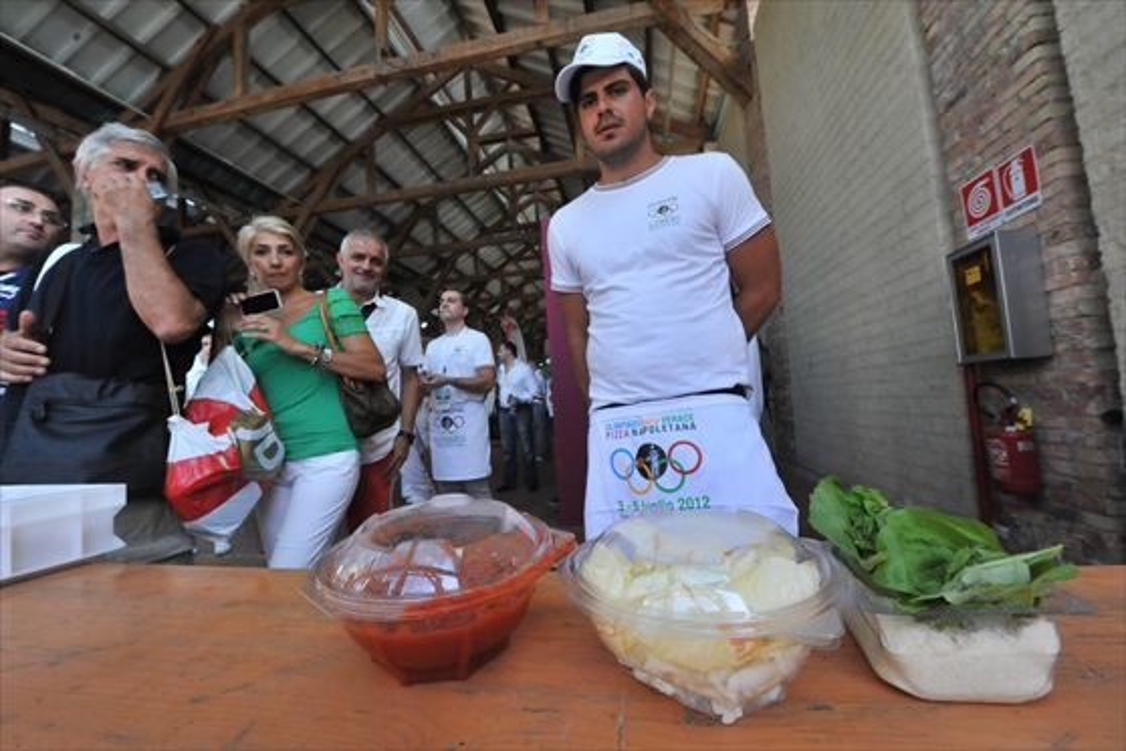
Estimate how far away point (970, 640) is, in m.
0.499
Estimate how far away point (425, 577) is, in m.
0.577
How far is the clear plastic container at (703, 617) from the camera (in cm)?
49.3
